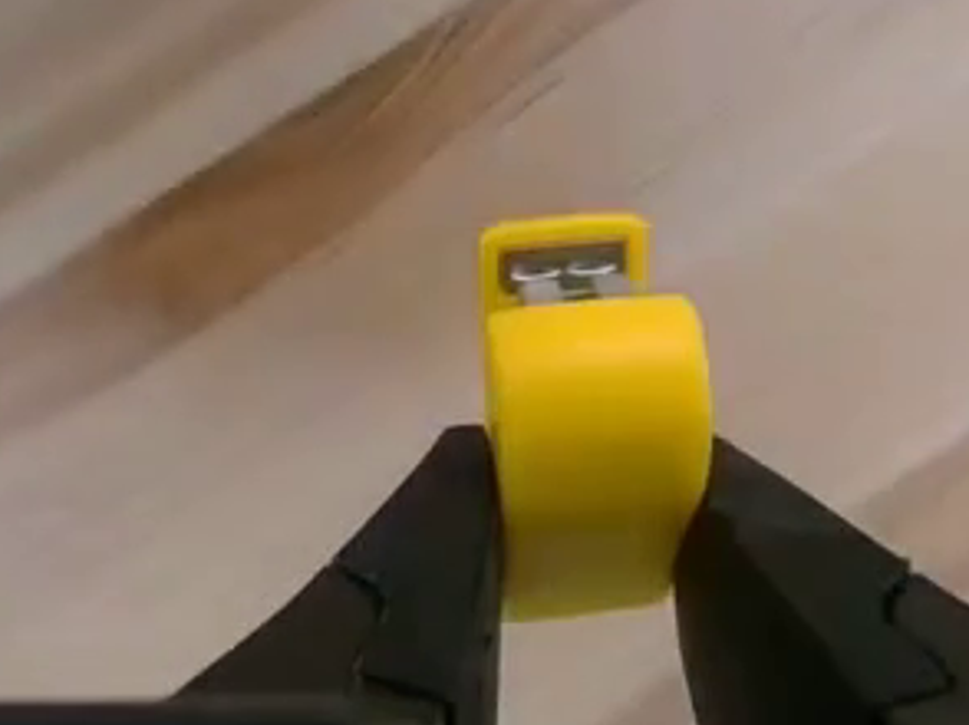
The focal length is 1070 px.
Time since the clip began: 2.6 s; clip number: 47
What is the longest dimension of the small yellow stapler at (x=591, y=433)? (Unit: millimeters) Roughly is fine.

36

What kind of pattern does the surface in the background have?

It has a streaky wood-grain pattern with pale and brown bands.

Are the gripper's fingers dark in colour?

Yes, the gripper's fingers are dark.

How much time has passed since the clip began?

2.6 s have passed since the clip began.

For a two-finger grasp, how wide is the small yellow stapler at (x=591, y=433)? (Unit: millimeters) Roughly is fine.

18

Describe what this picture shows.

A gripper with two black fingers holds a small yellow stapler over a pale wooden surface with brown streaks.

